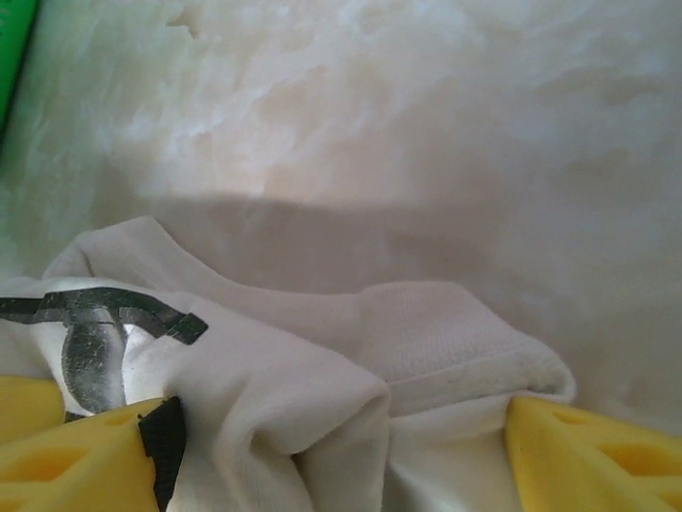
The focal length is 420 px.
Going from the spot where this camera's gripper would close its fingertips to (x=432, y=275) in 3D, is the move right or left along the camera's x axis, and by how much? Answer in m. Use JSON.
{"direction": "right", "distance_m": 0.025}

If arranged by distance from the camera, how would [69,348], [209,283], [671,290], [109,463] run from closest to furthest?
1. [109,463]
2. [671,290]
3. [69,348]
4. [209,283]

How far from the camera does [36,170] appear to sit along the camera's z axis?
10.32 inches

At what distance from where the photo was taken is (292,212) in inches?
5.76

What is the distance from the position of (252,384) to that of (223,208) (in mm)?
90

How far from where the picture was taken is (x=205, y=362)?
102mm

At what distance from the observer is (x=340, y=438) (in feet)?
0.301

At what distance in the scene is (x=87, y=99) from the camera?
0.237 meters

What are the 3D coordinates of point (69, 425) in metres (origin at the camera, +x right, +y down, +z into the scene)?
(-0.051, 0.031, 0.077)

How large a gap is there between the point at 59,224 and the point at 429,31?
225 mm

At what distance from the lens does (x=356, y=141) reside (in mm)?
135

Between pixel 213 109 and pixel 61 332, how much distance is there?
103mm

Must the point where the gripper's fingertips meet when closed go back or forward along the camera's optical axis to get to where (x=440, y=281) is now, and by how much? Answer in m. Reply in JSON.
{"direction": "forward", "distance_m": 0.022}

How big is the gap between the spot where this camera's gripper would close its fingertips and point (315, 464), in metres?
0.012

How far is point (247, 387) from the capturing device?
0.306 ft

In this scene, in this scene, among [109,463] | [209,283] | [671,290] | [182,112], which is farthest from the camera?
[182,112]

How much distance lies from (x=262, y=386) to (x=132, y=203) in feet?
0.482

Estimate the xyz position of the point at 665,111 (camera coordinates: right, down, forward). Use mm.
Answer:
(72, -33, 92)

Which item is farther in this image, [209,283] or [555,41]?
[209,283]

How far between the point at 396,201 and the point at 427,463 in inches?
2.79

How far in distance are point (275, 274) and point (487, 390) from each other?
81 mm

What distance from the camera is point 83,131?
9.24 inches

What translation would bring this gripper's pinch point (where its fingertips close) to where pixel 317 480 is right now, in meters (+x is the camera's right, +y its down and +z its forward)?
(-0.006, 0.014, 0.000)

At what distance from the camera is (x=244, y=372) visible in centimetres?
9.6

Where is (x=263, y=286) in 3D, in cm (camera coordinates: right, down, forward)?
(-2.8, 0.9, 14.9)

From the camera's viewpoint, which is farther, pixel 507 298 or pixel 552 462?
pixel 507 298

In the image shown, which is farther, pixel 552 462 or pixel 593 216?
pixel 593 216
